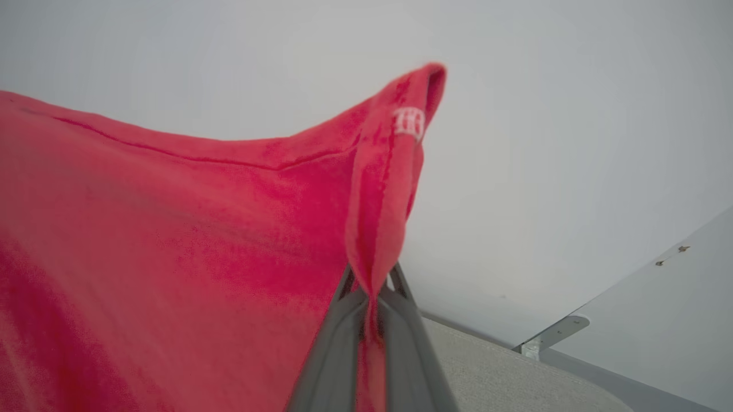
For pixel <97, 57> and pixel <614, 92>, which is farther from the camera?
pixel <97, 57>
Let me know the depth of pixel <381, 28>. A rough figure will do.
approx. 11 inches
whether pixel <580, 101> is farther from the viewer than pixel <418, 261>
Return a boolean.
false
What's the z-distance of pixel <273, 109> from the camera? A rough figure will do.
approx. 14 inches
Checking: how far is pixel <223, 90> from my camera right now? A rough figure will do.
approx. 14 inches
